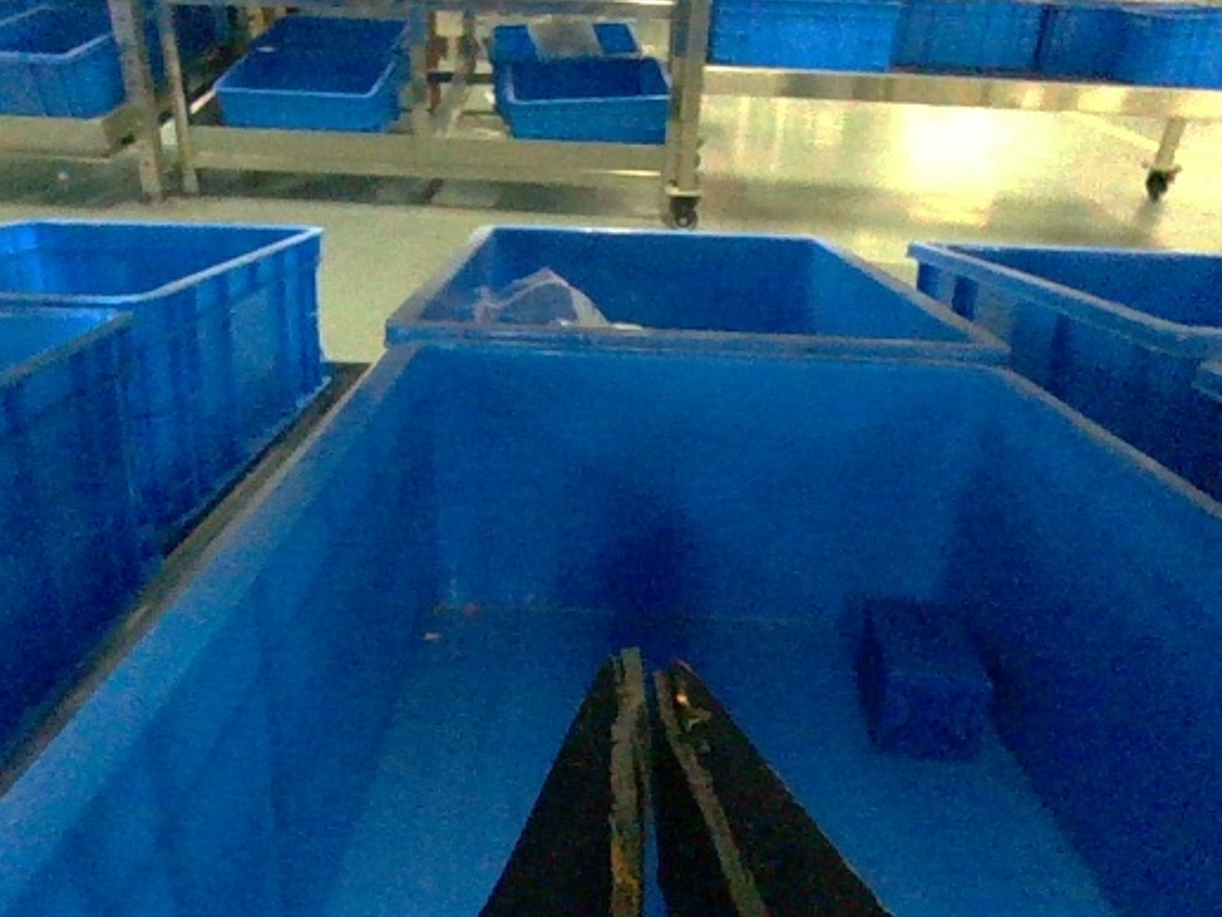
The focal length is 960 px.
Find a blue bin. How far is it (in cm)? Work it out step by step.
Pixel: (884, 318)
Endpoints: (428, 284), (928, 300)
Size in pixels = √((928 − 428)² + (300 − 284)²) = 500 px
Actual size ≈ 34.3 cm
Distance = focal length × actual size ÷ size in pixels = 960 × 34.3 ÷ 500 = 65.9 cm
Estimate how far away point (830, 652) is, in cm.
51.6
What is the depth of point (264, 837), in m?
0.27
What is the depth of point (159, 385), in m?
0.62
